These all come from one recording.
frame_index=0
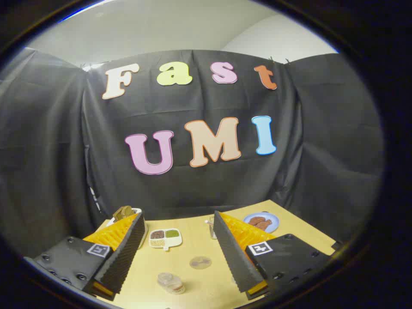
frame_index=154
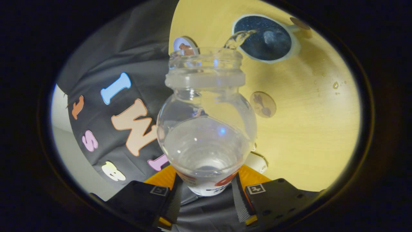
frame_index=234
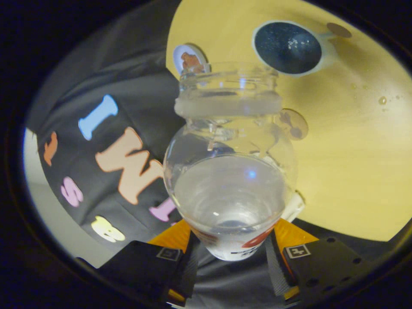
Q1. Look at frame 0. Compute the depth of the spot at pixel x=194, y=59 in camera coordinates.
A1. Depth: 76.3 cm.

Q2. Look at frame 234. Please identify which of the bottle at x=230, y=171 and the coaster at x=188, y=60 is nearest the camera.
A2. The bottle is in front.

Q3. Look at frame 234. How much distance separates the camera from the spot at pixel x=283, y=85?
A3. It's roughly 20.3 cm from the lens.

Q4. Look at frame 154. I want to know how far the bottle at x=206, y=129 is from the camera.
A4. It's 6.2 cm away.

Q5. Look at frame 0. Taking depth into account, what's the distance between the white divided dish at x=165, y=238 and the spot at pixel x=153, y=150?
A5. Around 55.6 cm, point to point.

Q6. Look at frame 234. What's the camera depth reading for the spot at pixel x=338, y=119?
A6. The depth is 14.5 cm.

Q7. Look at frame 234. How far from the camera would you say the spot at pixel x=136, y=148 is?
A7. Depth: 65.4 cm.

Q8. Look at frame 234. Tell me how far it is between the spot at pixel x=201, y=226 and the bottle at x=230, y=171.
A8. About 4.0 cm apart.

